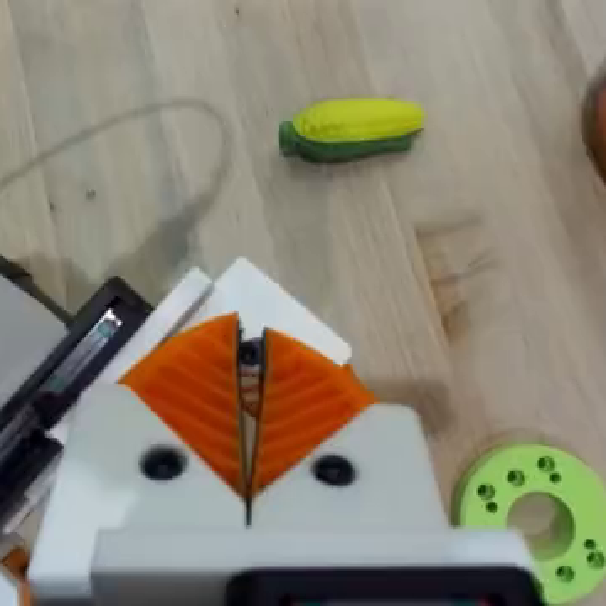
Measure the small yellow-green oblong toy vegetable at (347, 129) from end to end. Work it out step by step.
Actual size ~ 8.9 cm
Edge pixels: (280, 129), (421, 129)
Size in pixels = 421 - 280 = 141 px
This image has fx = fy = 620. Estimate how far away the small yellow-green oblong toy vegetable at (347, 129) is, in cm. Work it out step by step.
Depth = focal length * actual size / size in pixels = 620 * 8.9 / 141 = 39.1 cm
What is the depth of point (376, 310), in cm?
39.3
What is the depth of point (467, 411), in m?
0.382
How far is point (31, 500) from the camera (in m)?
0.203
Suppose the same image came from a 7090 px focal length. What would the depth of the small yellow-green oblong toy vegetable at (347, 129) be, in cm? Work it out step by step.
Depth = focal length * actual size / size in pixels = 7090 * 8.9 / 141 = 447.5 cm
